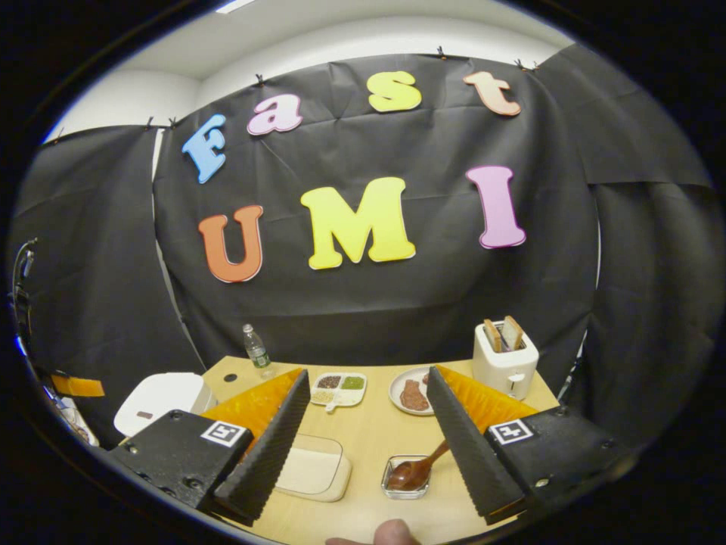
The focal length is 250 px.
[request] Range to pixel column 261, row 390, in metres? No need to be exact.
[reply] 0.11 metres
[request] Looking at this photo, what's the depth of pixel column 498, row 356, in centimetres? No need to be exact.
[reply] 42 centimetres
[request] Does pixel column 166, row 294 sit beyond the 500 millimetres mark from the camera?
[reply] yes
